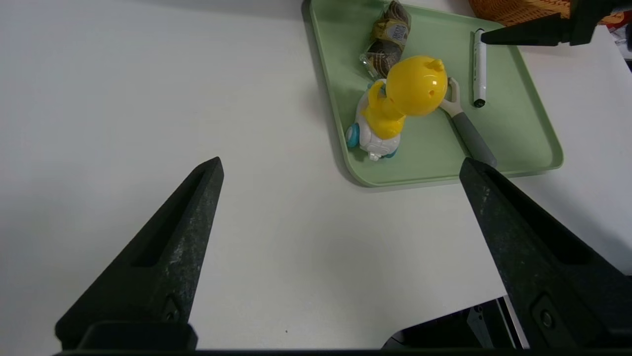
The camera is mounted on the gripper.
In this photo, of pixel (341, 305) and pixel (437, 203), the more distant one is pixel (437, 203).
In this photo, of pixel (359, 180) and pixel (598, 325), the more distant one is pixel (359, 180).
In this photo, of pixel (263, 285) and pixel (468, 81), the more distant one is pixel (468, 81).
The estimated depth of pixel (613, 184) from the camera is 20.8 inches.
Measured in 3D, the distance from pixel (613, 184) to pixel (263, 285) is 23.9 inches.
